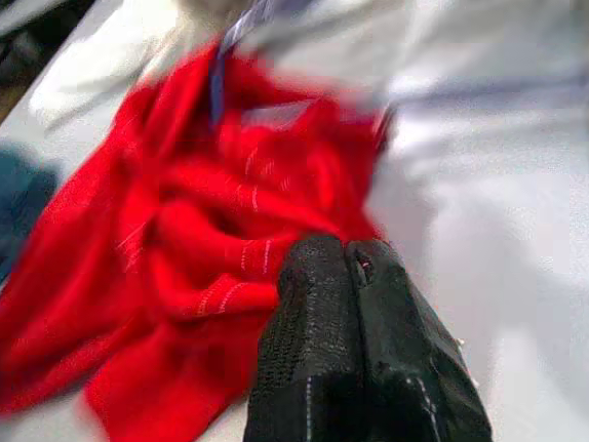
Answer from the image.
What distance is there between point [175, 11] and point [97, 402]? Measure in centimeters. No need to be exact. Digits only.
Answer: 36
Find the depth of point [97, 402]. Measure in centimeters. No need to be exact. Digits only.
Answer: 21
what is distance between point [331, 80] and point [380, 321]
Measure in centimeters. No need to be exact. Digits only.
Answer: 25
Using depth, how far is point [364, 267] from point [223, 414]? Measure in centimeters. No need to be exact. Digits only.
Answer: 14
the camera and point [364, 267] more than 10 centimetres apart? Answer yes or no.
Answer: No
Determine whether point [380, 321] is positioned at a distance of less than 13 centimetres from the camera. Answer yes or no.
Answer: Yes
